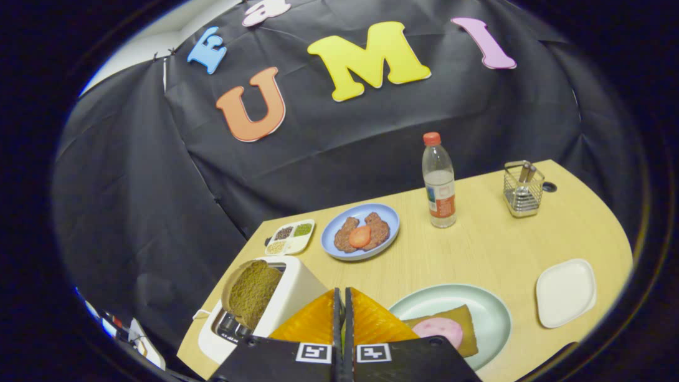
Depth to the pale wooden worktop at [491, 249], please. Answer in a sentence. The camera is 0.292 meters from the pale wooden worktop at [491, 249].
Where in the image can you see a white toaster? [292, 293]
